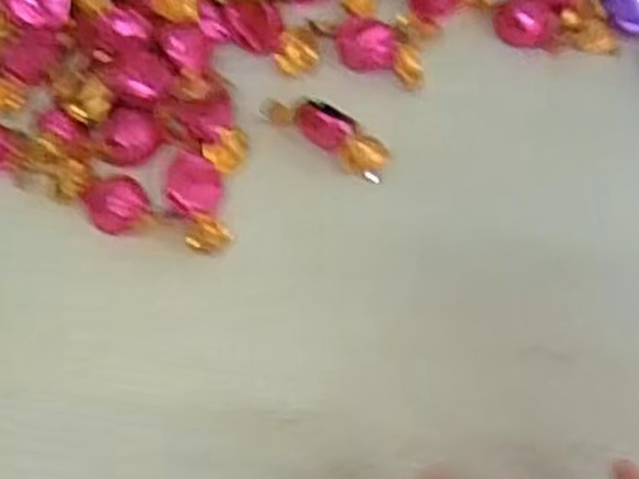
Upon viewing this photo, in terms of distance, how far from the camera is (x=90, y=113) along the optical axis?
45.7 centimetres

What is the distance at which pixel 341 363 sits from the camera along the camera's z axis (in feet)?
1.35

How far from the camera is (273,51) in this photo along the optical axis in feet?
1.59

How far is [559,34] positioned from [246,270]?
214 millimetres

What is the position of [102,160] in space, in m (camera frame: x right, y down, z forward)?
(-0.111, -0.040, 0.454)

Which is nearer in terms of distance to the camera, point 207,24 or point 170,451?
point 170,451

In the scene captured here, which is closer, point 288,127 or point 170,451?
point 170,451

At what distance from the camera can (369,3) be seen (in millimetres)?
510

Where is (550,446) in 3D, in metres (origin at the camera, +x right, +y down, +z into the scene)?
(0.100, 0.090, 0.383)

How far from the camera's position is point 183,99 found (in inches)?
17.71

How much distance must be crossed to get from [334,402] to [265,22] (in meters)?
0.21

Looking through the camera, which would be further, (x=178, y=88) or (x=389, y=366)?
(x=178, y=88)

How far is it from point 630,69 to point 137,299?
29.2cm

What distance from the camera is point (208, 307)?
41.7 centimetres

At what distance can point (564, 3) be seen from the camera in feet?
1.61

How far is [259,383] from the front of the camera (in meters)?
0.41

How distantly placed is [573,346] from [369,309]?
0.315 ft

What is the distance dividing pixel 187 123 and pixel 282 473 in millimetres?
181

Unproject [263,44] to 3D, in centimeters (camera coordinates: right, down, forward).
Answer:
(-3.1, -10.7, 48.6)

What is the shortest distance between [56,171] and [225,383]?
0.14 meters

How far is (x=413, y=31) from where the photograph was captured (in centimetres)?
49.5
